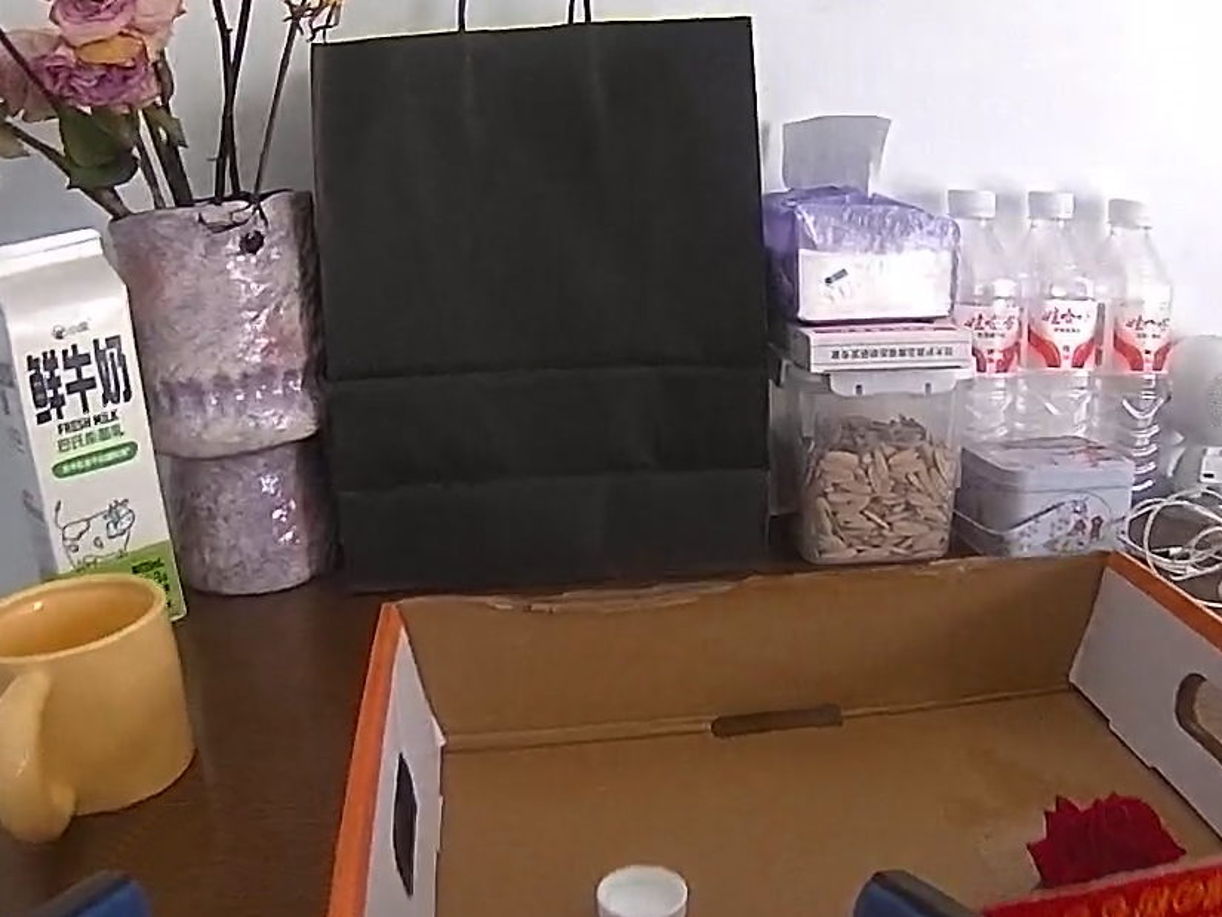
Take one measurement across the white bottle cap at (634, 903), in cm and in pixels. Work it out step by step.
Real span ≈ 3.0 cm
Endpoints: (596, 903), (688, 903)
Apparent span = 688 - 596 = 92 px
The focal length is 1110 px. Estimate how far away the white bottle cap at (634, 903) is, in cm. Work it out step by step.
Distance from the camera = focal length × real span / apparent span = 1110 × 3.0 / 92 = 36.2 cm
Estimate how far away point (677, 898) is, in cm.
35.5
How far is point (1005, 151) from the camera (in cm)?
66.1
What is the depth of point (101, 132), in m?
0.555
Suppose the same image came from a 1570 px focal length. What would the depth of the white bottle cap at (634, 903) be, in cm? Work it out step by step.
Distance from the camera = focal length × real span / apparent span = 1570 × 3.0 / 92 = 51.2 cm
